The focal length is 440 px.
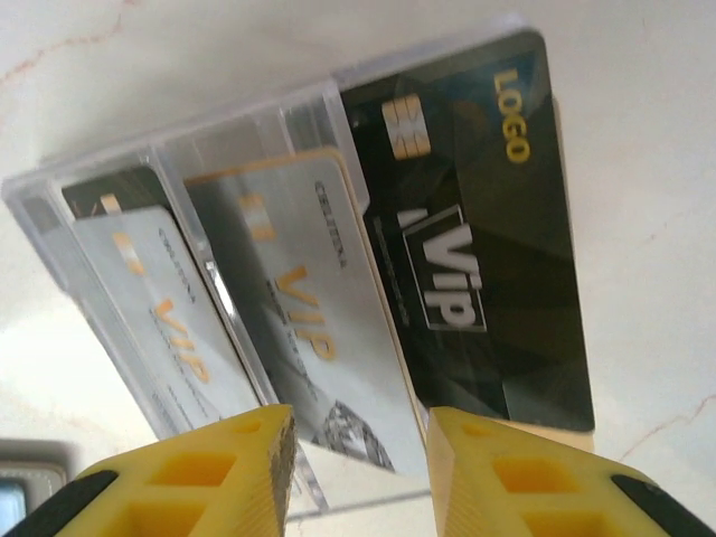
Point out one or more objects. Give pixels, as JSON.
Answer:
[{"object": "black card", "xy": [481, 247]}, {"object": "credit cards", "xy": [301, 302]}, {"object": "clear ridged case", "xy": [45, 213]}]

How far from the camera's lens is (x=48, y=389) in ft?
0.48

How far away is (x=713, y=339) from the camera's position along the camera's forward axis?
0.608 feet

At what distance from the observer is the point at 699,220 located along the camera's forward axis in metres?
0.16

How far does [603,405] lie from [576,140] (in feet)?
0.38

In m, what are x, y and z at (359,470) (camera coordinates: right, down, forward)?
(0.002, 0.082, 0.179)

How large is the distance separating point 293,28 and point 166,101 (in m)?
0.04

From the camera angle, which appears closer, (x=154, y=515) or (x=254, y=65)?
(x=154, y=515)

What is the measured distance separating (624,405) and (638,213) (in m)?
0.09

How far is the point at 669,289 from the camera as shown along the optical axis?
0.566 feet

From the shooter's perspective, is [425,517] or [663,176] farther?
[425,517]

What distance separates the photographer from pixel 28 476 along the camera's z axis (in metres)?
0.15

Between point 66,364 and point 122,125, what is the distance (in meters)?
0.08

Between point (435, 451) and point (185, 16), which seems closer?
point (435, 451)

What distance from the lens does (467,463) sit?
0.221 feet

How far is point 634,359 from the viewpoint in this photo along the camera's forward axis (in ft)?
0.60

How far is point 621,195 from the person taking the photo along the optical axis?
0.15 metres

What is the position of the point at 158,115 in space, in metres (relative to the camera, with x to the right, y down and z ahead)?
(-0.056, -0.043, 0.124)
